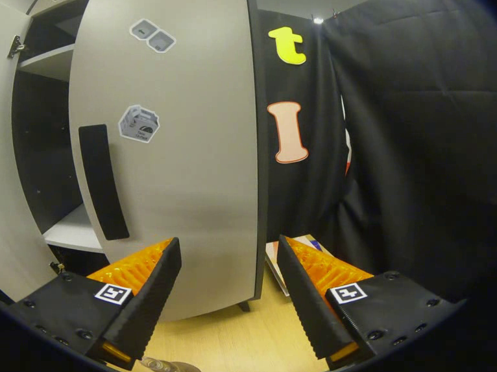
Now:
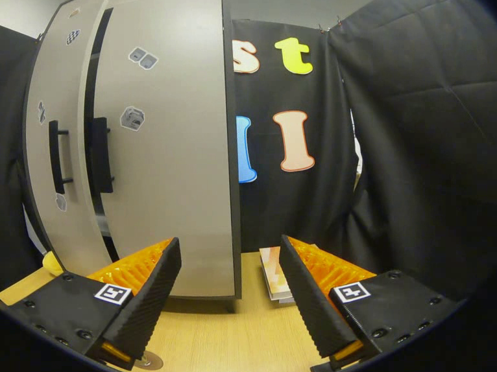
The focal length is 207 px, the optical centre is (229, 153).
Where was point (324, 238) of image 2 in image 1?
[317, 227]
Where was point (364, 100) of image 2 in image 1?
[359, 93]
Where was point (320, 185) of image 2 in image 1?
[313, 176]
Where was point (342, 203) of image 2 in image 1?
[334, 193]
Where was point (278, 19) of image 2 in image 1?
[271, 8]
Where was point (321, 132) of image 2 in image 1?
[313, 124]
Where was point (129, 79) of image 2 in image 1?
[135, 62]
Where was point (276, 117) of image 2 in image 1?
[270, 108]
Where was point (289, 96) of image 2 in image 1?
[283, 87]
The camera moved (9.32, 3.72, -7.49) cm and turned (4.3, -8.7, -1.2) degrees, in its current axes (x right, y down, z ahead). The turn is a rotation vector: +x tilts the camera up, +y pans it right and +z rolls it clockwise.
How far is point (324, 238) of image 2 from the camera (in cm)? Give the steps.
Same point in image 1: (317, 227)
Lens distortion: too large to triangulate
Depth by eye ≈ 97.4 cm
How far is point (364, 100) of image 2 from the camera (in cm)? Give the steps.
Same point in image 1: (359, 93)
Lens distortion: too large to triangulate
Depth by eye ≈ 79.1 cm
